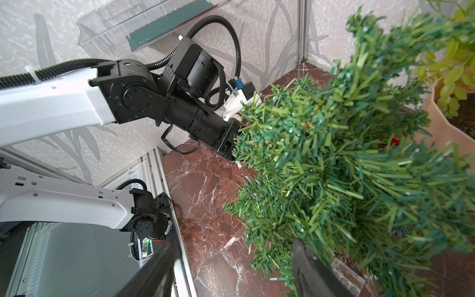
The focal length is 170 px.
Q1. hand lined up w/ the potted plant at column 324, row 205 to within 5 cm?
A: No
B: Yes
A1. A

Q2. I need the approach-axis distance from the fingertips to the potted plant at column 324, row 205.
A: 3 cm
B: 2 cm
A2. A

